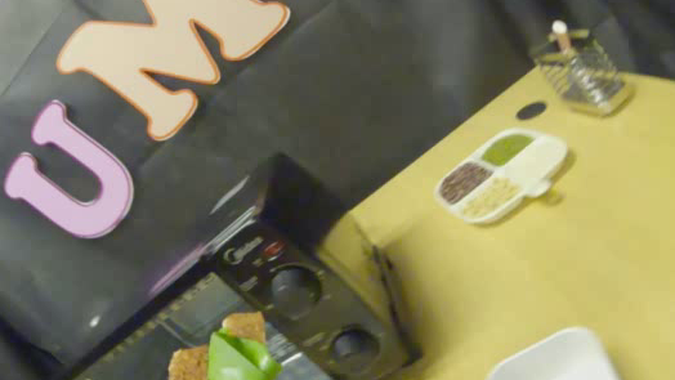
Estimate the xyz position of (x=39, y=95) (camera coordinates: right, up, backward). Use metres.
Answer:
(-0.576, 0.264, -0.696)

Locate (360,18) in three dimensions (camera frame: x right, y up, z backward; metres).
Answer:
(0.057, 0.337, -0.668)

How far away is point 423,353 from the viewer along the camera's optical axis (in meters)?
0.343

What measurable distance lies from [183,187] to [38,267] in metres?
0.483

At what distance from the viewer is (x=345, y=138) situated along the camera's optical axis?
73.7cm

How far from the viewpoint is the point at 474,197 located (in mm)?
498

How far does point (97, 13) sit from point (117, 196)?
1.436 feet

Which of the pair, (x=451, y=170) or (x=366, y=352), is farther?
(x=451, y=170)

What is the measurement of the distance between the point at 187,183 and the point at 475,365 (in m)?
0.638

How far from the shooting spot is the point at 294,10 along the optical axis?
66.2 cm

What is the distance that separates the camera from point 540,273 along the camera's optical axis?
0.334 meters

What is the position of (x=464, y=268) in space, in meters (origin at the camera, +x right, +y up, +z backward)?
(0.132, -0.084, -0.413)

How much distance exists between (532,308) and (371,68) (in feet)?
1.717

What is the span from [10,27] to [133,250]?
65.4 centimetres

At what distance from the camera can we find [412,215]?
23.03 inches

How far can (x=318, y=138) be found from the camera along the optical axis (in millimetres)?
737

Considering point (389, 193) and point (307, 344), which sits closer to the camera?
point (307, 344)

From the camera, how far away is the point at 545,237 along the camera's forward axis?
0.368 metres

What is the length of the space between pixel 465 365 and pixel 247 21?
655mm

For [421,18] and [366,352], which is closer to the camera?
[366,352]

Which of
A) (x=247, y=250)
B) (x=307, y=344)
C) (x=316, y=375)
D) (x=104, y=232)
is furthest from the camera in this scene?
(x=104, y=232)

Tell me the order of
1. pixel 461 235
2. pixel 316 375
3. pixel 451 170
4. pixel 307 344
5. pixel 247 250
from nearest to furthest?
pixel 247 250, pixel 307 344, pixel 316 375, pixel 461 235, pixel 451 170

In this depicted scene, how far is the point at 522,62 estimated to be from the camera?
681mm
